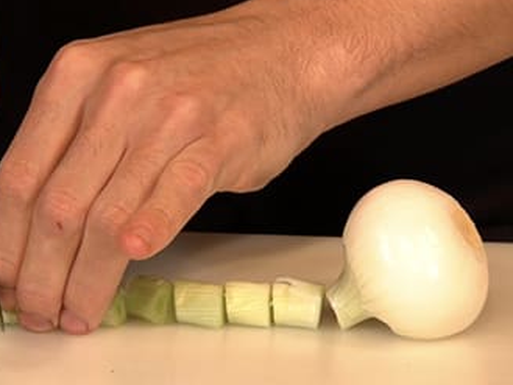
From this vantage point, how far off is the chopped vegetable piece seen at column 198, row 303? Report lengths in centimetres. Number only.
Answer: 93.5
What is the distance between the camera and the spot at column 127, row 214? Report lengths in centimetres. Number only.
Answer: 90.7
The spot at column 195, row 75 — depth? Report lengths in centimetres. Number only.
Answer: 93.2
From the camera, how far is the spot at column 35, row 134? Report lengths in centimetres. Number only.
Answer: 92.6
